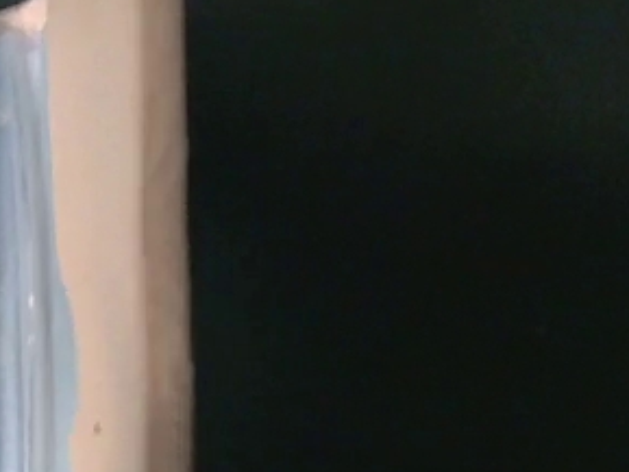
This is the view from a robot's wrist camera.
> Work out which of the surface at column 59, row 327 and the surface at column 90, row 16 is closer to the camera.
surface at column 90, row 16
> what is distance of the surface at column 499, row 355 to the camera
Answer in inches. Number only.
3.9
> Tell me if the surface at column 553, row 305 is nearer to the camera than 2 inches. Write 1 for yes and 0 for no.
0
> Distance of the surface at column 545, row 251 from the lens, in inches? Number only.
3.8
> Estimate the camera's range to the surface at column 92, row 233. Answer in inches. Number only.
3.8
